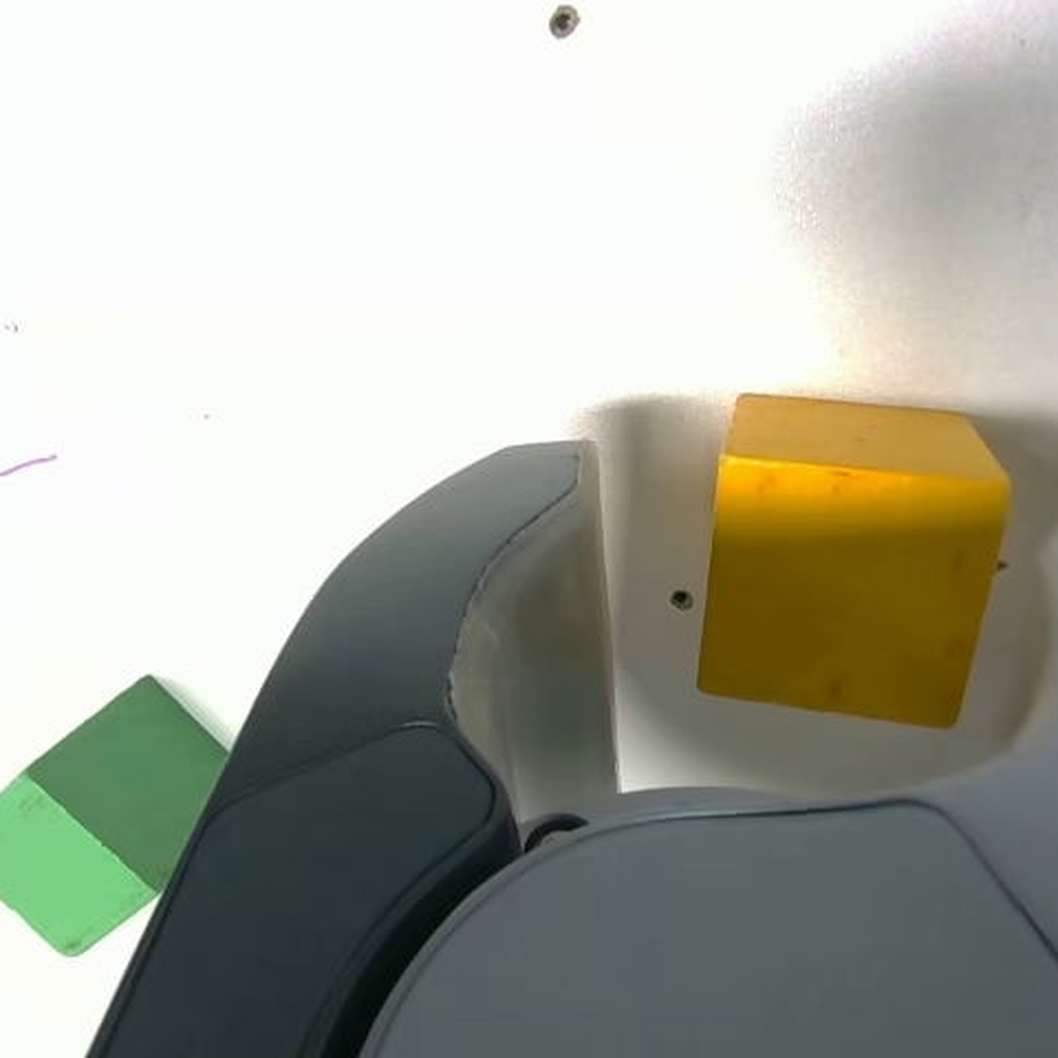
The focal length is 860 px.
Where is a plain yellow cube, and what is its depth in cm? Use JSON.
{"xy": [854, 558], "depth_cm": 12.9}
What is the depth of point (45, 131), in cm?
16.9
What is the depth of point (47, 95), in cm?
16.6
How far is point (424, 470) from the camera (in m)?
0.178
